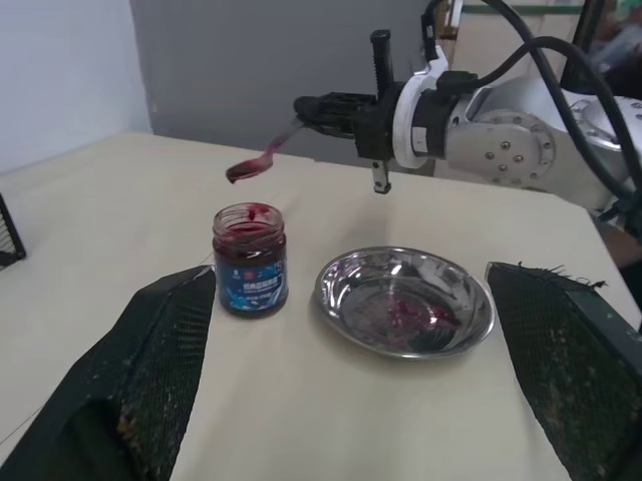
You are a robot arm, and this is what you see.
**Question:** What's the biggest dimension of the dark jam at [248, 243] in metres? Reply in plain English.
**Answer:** Probably 0.090 m.

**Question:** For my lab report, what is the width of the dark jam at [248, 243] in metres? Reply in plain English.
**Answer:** roughly 0.051 m

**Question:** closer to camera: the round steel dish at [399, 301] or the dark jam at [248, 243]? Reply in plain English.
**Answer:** Should be the dark jam.

